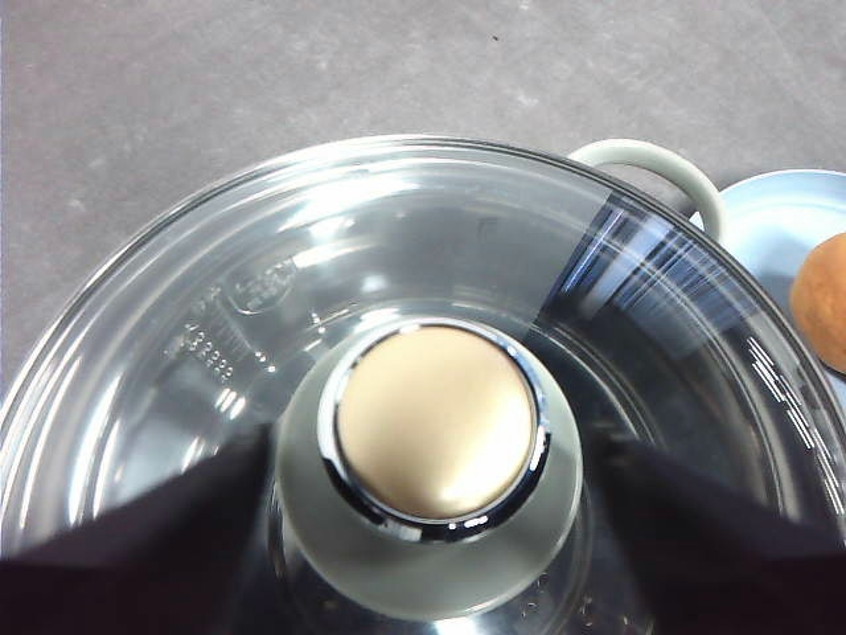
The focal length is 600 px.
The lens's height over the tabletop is 31 cm.
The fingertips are 18 cm off the tabletop.
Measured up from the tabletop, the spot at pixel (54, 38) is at 0 cm.
